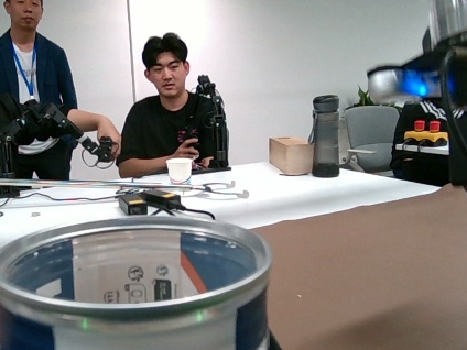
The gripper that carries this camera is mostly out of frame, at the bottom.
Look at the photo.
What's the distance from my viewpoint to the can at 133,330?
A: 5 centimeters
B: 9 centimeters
B

